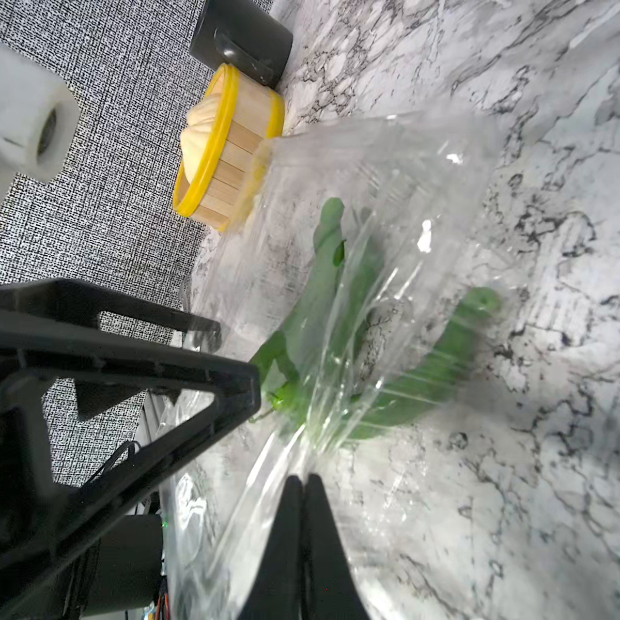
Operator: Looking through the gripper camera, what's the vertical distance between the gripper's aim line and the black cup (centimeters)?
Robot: Up 15.9 cm
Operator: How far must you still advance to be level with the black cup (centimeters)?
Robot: 39.2 cm
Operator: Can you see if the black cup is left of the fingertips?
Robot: Yes
